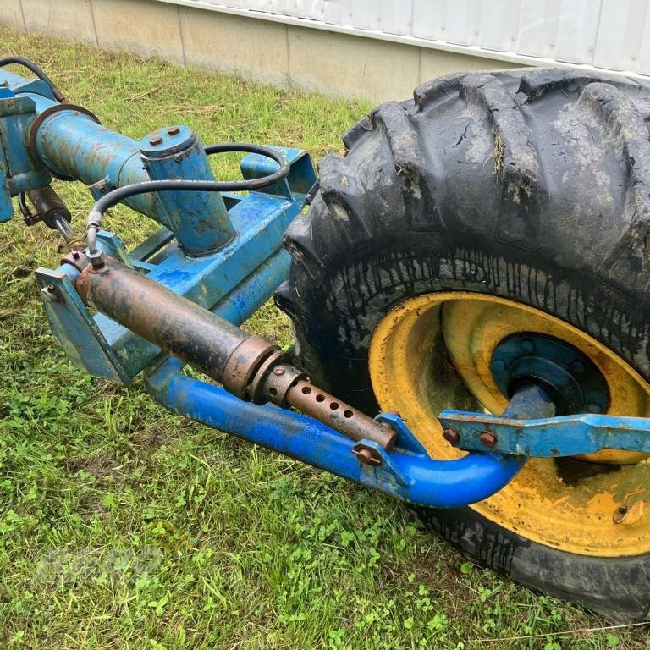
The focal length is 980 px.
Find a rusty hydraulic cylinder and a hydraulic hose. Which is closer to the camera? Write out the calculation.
Rusty hydraulic cylinder: at (218, 349), depth ≈ 174.4 cm
Hydraulic hose: at (188, 185), depth ≈ 198.3 cm
Compare the depths: 174.4 < 198.3
Closer: rusty hydraulic cylinder
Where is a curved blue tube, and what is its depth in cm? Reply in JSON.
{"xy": [332, 445], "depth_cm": 187.1}
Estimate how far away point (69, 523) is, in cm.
231.8
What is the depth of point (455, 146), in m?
1.687
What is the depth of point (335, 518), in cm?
230.7
